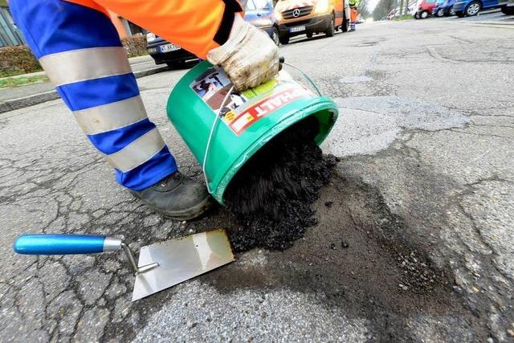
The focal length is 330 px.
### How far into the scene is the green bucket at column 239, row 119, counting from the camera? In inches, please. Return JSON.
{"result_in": 22.2}

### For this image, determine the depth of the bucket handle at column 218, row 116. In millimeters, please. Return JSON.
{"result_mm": 563}

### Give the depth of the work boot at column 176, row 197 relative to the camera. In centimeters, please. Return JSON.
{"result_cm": 68.4}

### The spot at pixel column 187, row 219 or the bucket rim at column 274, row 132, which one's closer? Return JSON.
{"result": "bucket rim at column 274, row 132"}

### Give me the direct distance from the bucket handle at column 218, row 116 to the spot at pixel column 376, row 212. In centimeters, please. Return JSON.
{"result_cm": 35.4}

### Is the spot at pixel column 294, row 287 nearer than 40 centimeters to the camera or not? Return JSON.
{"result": false}

